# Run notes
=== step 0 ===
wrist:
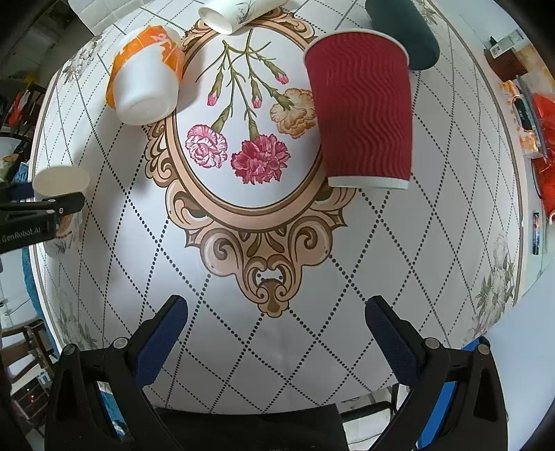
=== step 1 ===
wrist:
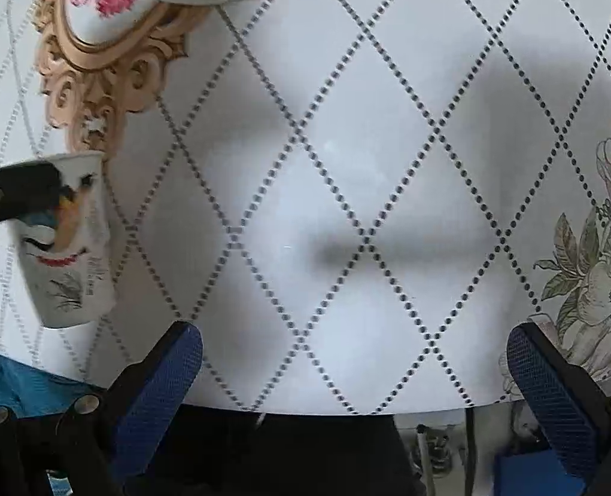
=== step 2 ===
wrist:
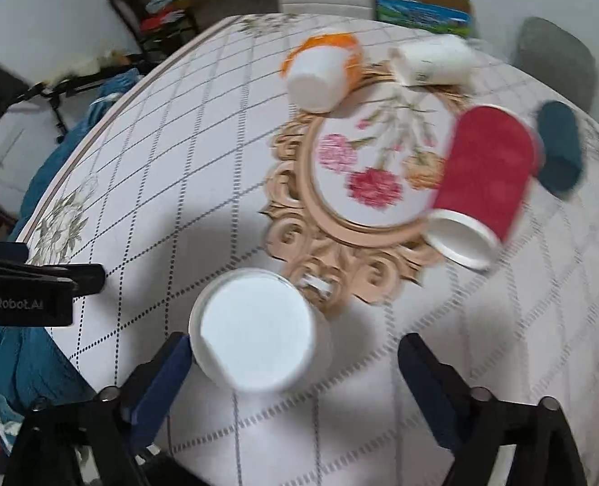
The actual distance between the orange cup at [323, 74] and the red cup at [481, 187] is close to 17.0 cm.
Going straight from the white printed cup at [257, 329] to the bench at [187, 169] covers 22.3 cm.
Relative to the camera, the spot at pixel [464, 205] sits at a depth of 15.9 cm.
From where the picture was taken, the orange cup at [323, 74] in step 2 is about 22.6 cm away.
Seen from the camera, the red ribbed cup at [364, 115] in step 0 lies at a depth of 10.8 cm.
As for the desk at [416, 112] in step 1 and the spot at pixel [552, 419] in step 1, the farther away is the desk at [416, 112] in step 1.
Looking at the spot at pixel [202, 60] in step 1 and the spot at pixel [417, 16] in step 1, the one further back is the spot at pixel [202, 60] in step 1.
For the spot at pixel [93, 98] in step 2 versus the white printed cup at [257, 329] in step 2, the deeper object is the spot at pixel [93, 98] in step 2.
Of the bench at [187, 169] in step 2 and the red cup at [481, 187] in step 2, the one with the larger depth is the bench.
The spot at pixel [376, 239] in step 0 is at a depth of 17.7 cm.
